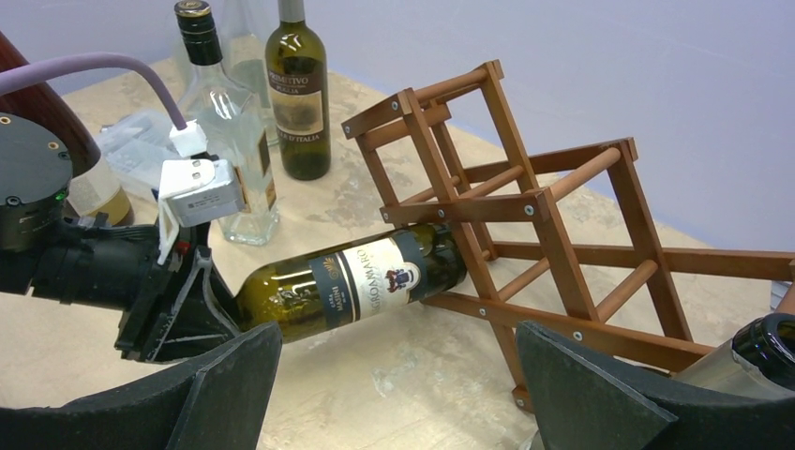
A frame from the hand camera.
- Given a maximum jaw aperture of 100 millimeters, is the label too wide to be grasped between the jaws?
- No
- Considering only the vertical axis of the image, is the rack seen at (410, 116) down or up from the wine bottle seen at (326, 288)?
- Up
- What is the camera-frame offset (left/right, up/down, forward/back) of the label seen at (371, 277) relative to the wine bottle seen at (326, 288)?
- Right 38 millimeters, up 8 millimeters and forward 13 millimeters
